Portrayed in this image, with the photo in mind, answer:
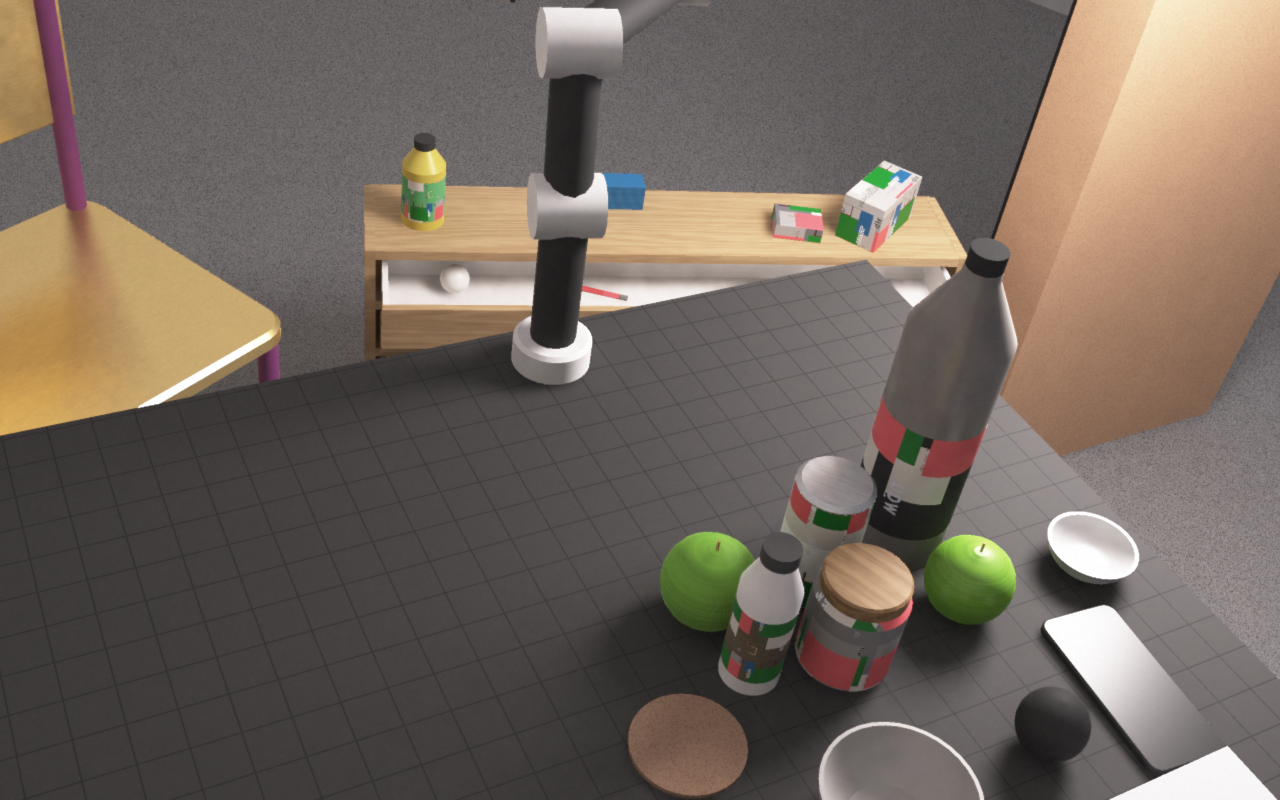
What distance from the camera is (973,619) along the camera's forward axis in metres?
1.141

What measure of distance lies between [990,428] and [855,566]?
0.367 metres

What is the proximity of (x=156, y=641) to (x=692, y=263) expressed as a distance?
1.162 m

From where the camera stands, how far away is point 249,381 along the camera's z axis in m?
2.398

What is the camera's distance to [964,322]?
105.2 cm

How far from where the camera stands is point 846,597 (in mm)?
1044

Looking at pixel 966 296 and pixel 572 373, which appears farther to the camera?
pixel 572 373

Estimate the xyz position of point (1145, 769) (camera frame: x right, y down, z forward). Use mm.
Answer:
(393, 287, 1078)

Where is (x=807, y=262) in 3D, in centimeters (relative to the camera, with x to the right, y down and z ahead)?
(25.2, -20.7, 208.9)

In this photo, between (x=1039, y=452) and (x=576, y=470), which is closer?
(x=576, y=470)

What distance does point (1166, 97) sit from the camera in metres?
1.987

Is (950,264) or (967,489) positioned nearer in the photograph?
(967,489)

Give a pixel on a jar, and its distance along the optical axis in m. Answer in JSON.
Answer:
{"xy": [854, 617], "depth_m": 1.045}

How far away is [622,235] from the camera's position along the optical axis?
206.3 centimetres

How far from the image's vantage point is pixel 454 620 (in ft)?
3.631

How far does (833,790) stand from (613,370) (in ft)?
1.654

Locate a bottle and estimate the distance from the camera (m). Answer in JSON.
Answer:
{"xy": [763, 617], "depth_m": 1.028}

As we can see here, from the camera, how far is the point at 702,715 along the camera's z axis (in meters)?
1.062

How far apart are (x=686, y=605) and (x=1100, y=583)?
0.382 metres
